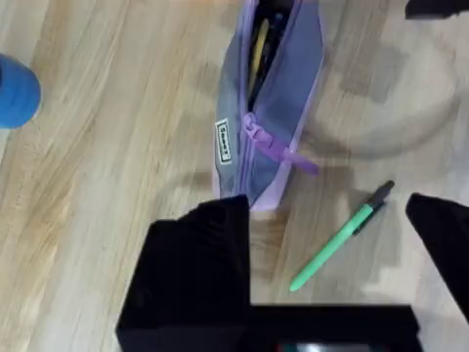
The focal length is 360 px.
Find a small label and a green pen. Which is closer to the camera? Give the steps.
Small label: pixel (223, 123), depth ~ 31.0 cm
Green pen: pixel (368, 209), depth ~ 34.8 cm
Compare the depths: 31.0 < 34.8
Answer: small label
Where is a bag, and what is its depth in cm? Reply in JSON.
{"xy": [275, 54], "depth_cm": 29.1}
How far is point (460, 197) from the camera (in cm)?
35.1
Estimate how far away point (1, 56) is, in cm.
35.2
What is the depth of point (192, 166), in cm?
37.4
